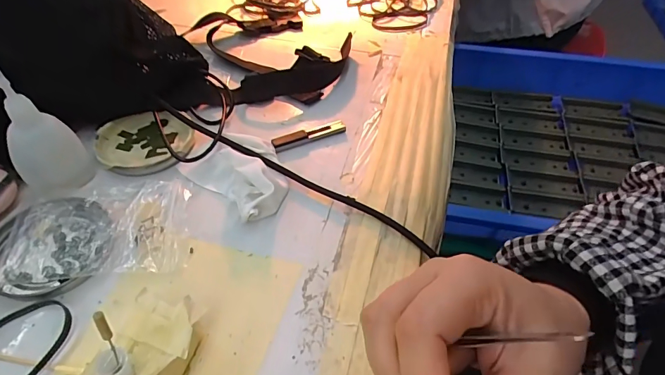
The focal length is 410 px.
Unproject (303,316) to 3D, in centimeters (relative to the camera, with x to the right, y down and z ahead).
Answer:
(-1.8, 8.1, 25.8)

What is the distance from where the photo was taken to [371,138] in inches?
14.33

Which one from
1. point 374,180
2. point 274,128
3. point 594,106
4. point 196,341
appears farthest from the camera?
point 594,106

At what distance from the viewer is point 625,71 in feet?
2.162

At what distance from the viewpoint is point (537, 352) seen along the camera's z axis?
170 mm

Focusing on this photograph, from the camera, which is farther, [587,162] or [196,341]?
[587,162]

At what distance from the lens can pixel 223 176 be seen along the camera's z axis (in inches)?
12.92

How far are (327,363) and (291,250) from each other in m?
0.083

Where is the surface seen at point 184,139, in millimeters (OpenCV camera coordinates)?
(-131, -43, 366)

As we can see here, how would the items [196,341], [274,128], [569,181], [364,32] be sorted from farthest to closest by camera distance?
[569,181]
[364,32]
[274,128]
[196,341]

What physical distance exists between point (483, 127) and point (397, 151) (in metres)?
0.343

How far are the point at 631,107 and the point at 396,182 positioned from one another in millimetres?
574

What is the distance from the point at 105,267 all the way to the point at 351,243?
0.533ft

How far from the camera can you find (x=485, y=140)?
2.029 ft

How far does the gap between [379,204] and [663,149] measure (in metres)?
0.544

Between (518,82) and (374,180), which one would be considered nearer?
(374,180)

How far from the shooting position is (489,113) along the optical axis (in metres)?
0.654

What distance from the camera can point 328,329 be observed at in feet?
0.828

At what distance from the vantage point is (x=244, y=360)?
24.0 cm

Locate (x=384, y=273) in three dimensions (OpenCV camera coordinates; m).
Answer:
(0.035, 0.058, 0.277)

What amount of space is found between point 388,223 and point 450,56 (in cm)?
27.1

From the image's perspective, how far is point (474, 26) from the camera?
1.016m
